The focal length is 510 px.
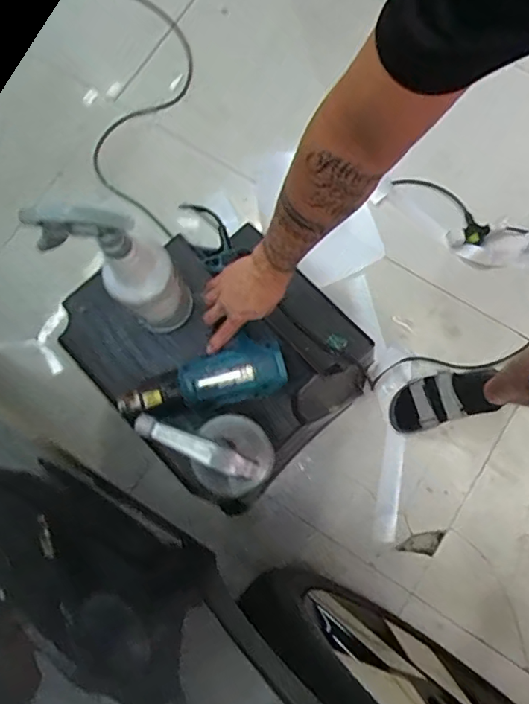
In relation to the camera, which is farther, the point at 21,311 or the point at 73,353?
the point at 21,311

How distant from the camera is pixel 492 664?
1.040 meters

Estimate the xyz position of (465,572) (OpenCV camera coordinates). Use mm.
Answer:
(425, 467, 1086)

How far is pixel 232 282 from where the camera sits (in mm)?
641

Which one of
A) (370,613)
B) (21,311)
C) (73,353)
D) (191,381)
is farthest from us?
(21,311)

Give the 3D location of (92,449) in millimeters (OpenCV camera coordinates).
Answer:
(-364, 208, 1089)

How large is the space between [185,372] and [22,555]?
0.279 metres

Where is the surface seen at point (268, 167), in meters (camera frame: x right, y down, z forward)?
(0.010, -0.446, 1.238)

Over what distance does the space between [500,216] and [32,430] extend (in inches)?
44.77

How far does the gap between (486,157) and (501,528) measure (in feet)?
2.776

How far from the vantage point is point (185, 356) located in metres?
0.807

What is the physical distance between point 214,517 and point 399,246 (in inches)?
29.32

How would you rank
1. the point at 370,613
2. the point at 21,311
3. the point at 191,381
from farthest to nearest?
the point at 21,311 → the point at 370,613 → the point at 191,381

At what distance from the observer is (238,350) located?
683 mm

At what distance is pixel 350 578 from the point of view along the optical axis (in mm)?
1063

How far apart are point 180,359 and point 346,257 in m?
0.533

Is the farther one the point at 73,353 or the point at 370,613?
the point at 370,613

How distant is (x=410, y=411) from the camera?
1137mm

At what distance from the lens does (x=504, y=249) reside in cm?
120.5

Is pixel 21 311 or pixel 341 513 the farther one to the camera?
pixel 21 311

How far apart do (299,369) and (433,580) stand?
644 mm

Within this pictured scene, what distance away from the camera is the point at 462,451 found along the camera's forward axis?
111.9 cm

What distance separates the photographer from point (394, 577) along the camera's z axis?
1.075 m
